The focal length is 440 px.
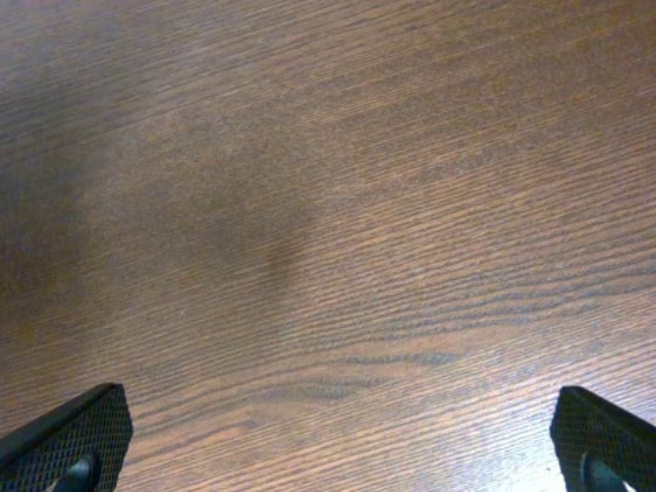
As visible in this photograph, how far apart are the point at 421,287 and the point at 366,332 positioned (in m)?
0.04

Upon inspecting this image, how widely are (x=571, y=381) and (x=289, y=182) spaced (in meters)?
0.17

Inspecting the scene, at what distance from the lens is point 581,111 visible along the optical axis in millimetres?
229

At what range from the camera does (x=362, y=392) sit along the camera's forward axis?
0.21 m

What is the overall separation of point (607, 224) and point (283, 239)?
162 millimetres

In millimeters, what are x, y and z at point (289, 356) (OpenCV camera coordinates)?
(-18, 53, 214)

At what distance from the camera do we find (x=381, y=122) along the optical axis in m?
0.23

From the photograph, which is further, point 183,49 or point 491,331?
point 183,49

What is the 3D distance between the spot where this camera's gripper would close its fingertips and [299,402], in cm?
12.2

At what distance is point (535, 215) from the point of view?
220 mm

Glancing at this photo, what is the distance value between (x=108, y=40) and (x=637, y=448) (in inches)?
11.65

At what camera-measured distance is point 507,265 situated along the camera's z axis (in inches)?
8.50

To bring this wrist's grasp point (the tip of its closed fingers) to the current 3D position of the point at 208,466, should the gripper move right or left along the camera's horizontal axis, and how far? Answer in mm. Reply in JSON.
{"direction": "left", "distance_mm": 57}

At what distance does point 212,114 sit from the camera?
24.1cm

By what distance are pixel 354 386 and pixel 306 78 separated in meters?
0.16

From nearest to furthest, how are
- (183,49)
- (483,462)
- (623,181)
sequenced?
(483,462) < (623,181) < (183,49)

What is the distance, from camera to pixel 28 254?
0.23m

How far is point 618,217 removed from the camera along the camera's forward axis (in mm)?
217

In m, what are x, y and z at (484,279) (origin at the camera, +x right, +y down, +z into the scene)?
(0.077, 0.016, 0.215)

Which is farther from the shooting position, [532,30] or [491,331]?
[532,30]

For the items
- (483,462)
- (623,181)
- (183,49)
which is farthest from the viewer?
(183,49)

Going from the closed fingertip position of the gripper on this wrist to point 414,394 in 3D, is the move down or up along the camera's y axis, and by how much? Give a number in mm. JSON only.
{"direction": "down", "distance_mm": 35}

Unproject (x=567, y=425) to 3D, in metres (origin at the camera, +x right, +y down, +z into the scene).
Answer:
(0.049, 0.036, 0.088)

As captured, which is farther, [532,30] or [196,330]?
[532,30]

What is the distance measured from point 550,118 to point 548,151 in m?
0.02

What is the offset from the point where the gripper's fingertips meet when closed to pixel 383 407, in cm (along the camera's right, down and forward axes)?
(2.4, 4.1, 11.2)

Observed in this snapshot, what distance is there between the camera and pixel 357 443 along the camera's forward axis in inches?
8.04
